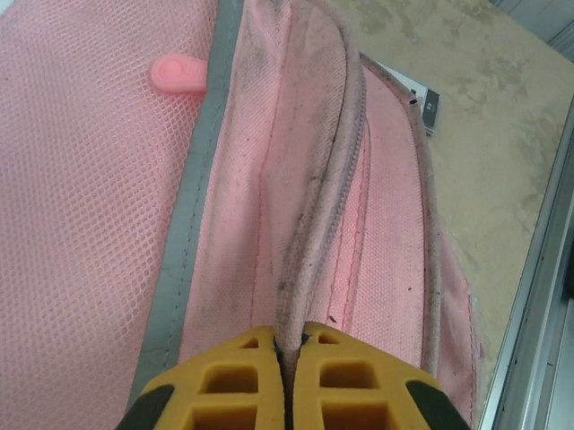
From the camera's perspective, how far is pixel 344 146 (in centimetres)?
10.0

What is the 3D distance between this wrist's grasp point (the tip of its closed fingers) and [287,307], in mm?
17

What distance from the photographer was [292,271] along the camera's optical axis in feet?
0.287

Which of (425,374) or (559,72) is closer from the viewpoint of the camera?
(425,374)

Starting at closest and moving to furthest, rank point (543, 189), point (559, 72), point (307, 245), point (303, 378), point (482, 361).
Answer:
point (303, 378) → point (307, 245) → point (482, 361) → point (543, 189) → point (559, 72)

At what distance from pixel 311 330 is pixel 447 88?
36.7cm

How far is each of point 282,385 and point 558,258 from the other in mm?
346

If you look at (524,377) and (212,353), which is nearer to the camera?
(212,353)

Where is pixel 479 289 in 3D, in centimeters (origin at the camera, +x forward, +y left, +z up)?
(27.5, -15.4, -5.9)

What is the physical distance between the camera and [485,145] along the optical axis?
1.147 ft

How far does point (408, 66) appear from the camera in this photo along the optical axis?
1.201ft

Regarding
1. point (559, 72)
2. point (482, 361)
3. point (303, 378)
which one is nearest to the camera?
point (303, 378)

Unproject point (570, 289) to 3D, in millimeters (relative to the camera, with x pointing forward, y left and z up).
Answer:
(296, -244, -64)

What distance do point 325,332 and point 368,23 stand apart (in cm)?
38.6

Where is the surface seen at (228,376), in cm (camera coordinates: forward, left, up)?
(7.2, 1.1, -3.3)

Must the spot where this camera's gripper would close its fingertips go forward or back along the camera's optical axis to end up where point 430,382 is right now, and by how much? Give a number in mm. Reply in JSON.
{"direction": "back", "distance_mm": 31}

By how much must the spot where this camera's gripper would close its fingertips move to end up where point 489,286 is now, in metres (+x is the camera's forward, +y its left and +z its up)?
(0.187, -0.163, -0.023)

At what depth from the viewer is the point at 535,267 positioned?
30.3 cm

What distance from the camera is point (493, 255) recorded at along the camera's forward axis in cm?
29.4

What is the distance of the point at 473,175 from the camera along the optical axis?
327mm

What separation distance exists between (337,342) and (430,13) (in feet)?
1.540

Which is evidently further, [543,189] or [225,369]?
[543,189]

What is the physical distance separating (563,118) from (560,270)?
0.212m

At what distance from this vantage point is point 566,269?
0.307m

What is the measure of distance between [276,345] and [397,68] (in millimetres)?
355

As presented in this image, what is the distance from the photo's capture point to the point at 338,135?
101mm

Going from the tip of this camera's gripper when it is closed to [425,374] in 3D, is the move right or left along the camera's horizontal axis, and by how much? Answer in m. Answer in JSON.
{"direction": "right", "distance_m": 0.025}
